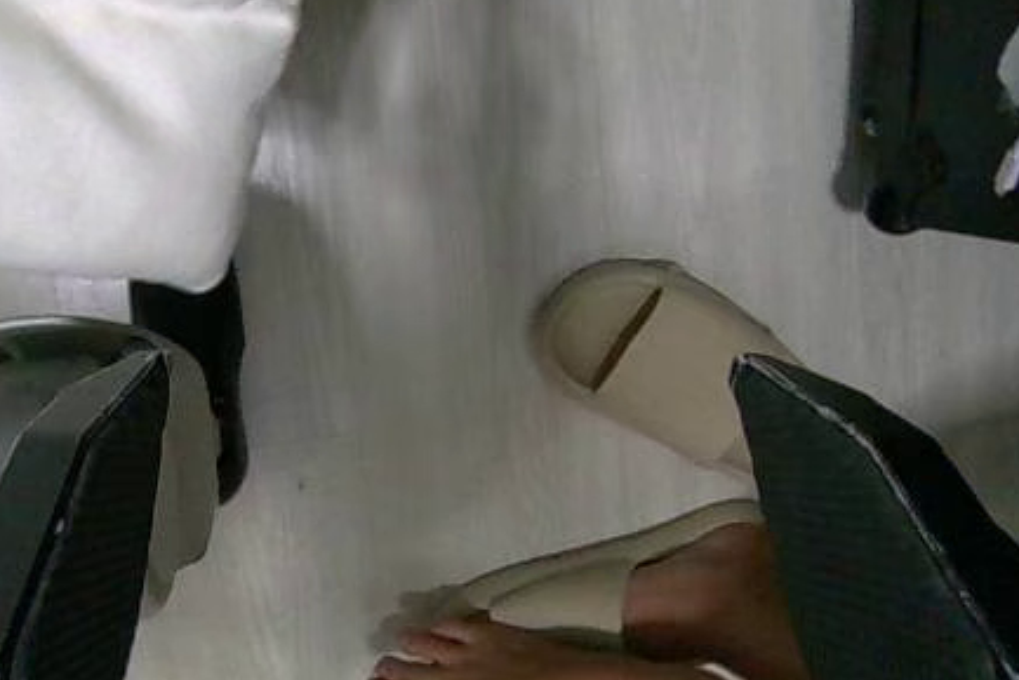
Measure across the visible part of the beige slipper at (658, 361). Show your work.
True size ≈ 10.2 cm
Edges: (626, 423), (700, 284)
Apparent size = √((700 - 626)² + (423 - 284)²) = 157 px
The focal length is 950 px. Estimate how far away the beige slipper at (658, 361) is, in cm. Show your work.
Depth = focal length · true size / apparent size = 950 · 10.2 / 157 = 61.7 cm
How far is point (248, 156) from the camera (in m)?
0.242
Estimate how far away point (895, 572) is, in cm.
7.9
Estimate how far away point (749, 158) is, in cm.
63.9
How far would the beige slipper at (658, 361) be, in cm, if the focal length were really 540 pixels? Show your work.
Depth = focal length · true size / apparent size = 540 · 10.2 / 157 = 35.1 cm
